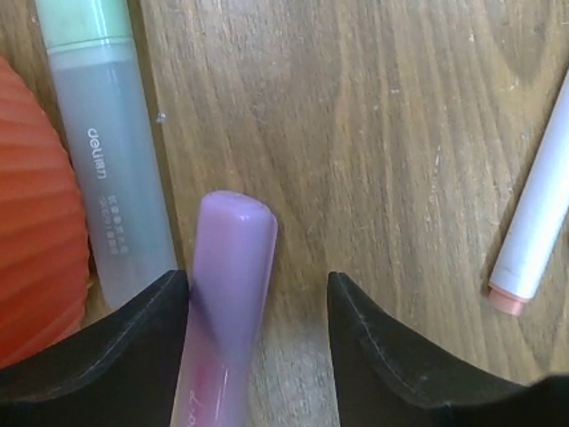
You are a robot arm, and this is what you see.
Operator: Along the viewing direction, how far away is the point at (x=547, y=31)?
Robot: Its depth is about 5.8 in.
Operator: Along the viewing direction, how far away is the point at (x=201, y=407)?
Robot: Its depth is about 6.0 in.
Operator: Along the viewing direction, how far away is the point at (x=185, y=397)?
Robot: Its depth is about 6.1 in.
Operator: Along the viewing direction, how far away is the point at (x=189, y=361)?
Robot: Its depth is about 6.0 in.
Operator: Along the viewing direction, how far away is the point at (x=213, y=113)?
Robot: Its depth is about 6.1 in.
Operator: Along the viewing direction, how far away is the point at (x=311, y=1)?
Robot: Its depth is about 5.8 in.
